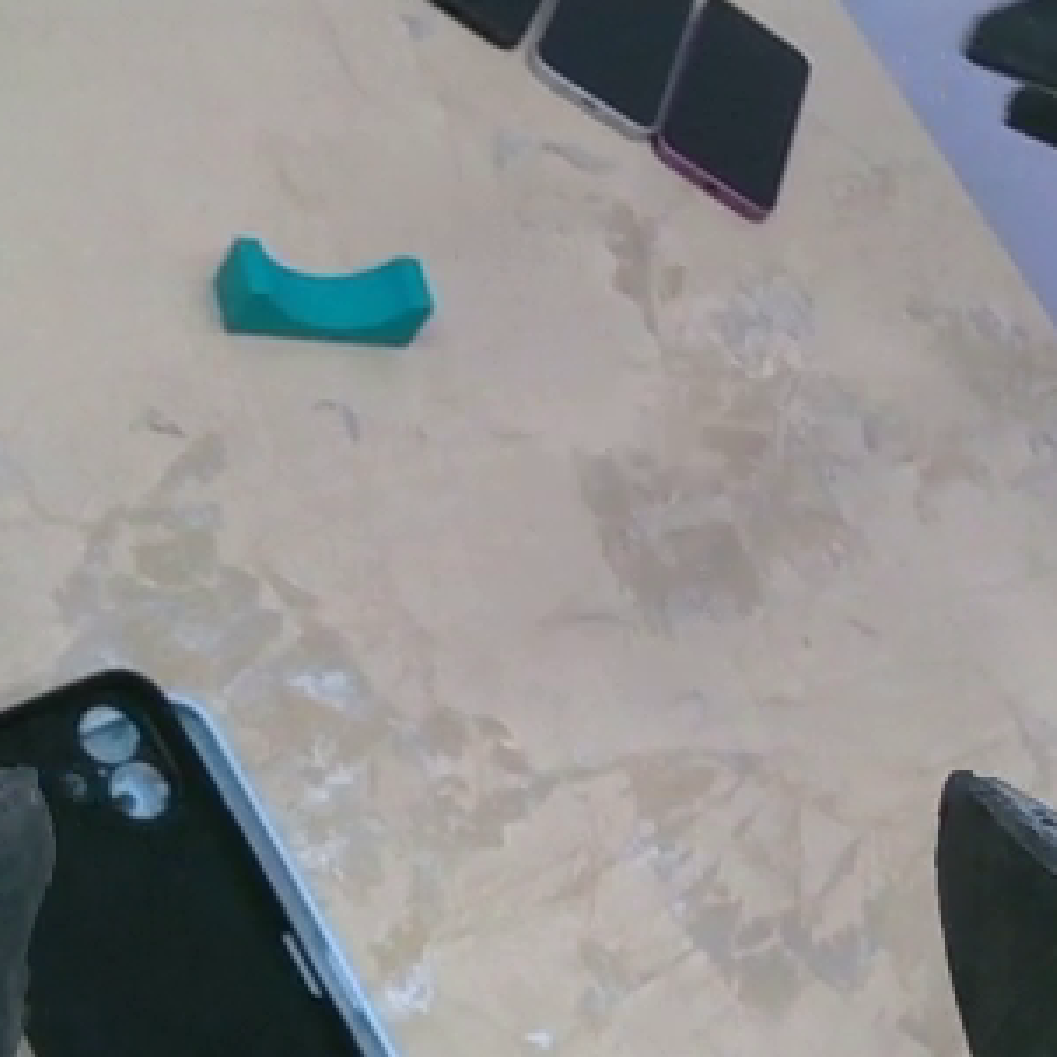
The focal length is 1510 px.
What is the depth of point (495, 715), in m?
0.521
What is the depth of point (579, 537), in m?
0.582
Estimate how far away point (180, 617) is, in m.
0.475
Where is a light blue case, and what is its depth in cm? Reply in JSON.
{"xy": [327, 964], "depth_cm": 42.0}
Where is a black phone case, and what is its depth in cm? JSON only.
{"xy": [194, 1044], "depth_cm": 38.8}
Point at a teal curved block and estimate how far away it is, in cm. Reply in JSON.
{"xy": [369, 309], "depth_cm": 56.0}
